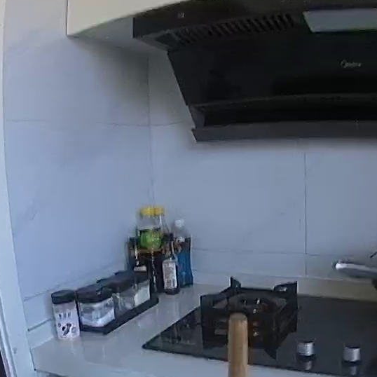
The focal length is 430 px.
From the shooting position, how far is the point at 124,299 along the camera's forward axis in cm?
103.4

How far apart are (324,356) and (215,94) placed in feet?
2.276

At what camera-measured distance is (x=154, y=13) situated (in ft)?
2.995

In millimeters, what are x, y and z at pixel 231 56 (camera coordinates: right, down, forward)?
(96, -326, 1021)

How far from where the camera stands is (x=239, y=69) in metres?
1.034

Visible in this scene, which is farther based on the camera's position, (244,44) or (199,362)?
(244,44)

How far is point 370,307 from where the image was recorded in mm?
964

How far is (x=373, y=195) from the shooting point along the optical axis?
1.065 meters

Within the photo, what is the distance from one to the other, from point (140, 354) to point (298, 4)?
2.497 ft

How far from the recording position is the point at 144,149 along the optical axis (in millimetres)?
1328

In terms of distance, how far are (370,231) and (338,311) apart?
0.250 meters

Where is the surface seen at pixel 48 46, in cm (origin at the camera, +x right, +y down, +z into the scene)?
(-33.5, -36.1, 97.2)

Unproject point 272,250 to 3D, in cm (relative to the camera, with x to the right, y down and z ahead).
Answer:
(24.0, 17.4, 120.1)

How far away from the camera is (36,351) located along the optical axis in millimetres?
870

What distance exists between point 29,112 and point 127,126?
37.1cm

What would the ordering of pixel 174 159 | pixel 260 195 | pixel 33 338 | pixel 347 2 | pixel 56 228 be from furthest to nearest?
pixel 174 159
pixel 260 195
pixel 56 228
pixel 33 338
pixel 347 2

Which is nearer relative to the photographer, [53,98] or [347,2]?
[347,2]

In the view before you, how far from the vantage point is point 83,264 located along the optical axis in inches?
41.58

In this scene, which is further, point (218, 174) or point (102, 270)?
point (218, 174)

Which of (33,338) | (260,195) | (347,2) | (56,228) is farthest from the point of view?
(260,195)

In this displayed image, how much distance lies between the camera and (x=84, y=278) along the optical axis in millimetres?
1055

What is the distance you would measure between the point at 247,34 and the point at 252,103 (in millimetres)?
191

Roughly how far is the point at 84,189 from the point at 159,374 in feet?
1.760
